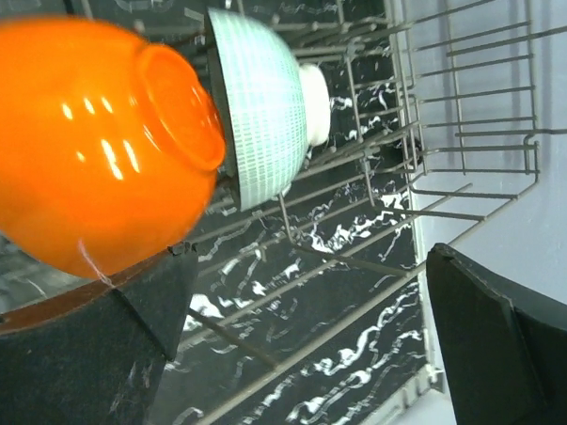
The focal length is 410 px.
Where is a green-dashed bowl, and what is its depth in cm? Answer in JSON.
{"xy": [254, 68], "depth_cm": 19.4}
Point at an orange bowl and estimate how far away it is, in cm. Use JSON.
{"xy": [82, 129], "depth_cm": 13.9}
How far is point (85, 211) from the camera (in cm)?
14.3
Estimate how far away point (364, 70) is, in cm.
44.0
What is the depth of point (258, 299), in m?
0.378
